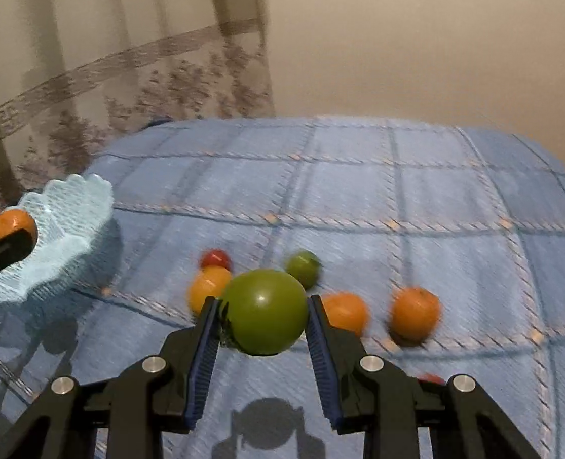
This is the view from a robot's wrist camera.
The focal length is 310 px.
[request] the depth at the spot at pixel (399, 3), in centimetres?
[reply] 78.0 centimetres
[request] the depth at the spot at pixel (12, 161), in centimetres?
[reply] 32.6 centimetres
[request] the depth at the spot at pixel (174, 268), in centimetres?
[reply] 28.0 centimetres
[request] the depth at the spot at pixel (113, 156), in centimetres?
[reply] 47.7 centimetres
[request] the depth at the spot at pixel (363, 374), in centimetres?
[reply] 7.2 centimetres
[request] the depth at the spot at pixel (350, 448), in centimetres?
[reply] 15.2 centimetres
